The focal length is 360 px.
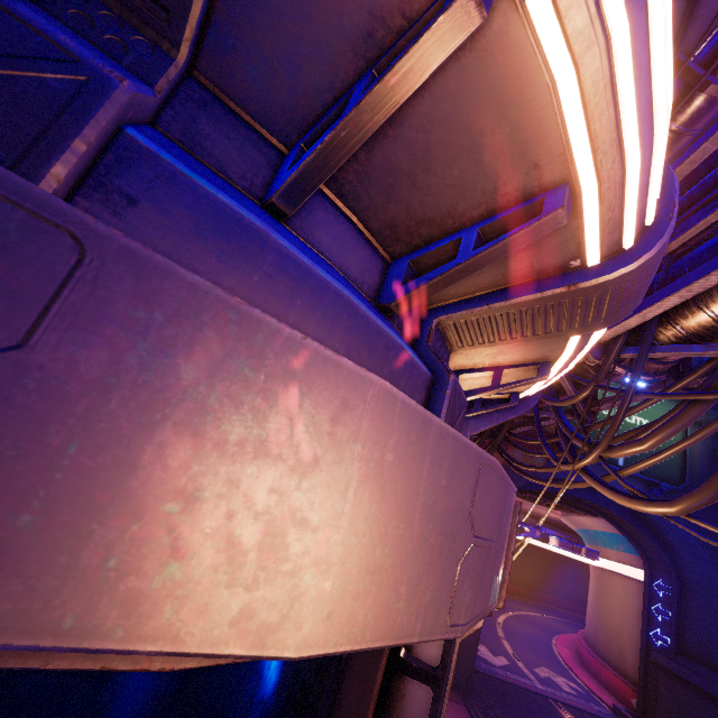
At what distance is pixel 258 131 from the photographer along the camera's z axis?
127 cm

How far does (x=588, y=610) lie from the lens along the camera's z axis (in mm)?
33062

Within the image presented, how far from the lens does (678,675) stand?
2016 cm

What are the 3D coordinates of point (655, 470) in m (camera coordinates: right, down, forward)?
(17.37, 6.53, 21.02)

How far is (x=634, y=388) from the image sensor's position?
5.34 m

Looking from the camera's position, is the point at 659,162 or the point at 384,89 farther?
the point at 659,162

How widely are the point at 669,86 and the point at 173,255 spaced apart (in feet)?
5.91

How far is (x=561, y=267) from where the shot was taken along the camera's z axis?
1.75 metres

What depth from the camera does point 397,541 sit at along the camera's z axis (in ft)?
3.35

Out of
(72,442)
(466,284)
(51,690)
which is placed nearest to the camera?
(72,442)

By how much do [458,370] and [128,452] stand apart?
2.47m

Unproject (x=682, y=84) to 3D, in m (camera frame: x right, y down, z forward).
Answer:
(4.94, -4.18, 5.48)

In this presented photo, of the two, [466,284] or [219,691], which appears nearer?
[219,691]

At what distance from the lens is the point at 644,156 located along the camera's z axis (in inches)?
53.1

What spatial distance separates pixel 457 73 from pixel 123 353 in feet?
3.97

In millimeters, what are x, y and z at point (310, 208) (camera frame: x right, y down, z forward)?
(-191, -590, 1404)

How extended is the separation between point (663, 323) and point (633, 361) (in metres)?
1.03

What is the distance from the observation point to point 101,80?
0.79m

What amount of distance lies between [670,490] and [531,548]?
42477 millimetres

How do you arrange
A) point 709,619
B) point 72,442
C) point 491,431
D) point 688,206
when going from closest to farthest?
1. point 72,442
2. point 688,206
3. point 491,431
4. point 709,619

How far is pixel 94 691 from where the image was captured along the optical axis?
113cm

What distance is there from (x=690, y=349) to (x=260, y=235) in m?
6.33
